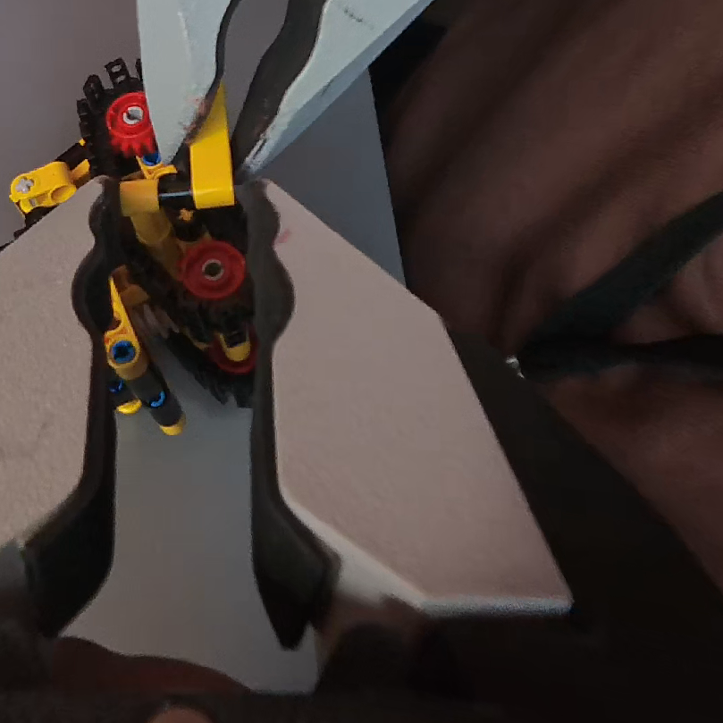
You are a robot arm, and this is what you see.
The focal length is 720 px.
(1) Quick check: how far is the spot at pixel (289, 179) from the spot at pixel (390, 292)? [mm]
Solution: Roughly 169 millimetres.
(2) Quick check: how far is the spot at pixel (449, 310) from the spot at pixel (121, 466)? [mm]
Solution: Roughly 132 millimetres.
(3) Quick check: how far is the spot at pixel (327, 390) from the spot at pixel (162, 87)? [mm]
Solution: Roughly 77 millimetres.
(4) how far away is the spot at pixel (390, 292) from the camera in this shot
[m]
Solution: 0.10 metres.
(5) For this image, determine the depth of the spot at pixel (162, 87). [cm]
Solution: About 13 centimetres from the camera.
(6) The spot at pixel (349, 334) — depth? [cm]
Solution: Around 10 centimetres.
